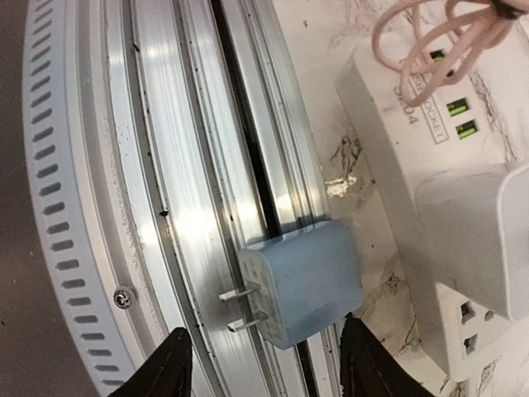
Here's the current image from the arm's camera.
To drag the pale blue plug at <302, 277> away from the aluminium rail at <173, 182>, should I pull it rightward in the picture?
Yes
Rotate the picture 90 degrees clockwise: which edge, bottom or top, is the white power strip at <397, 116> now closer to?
Bottom
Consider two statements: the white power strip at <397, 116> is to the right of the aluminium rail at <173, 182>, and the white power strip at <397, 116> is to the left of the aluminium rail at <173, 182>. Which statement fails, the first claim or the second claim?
The second claim
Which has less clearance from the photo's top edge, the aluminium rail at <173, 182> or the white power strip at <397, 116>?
The white power strip
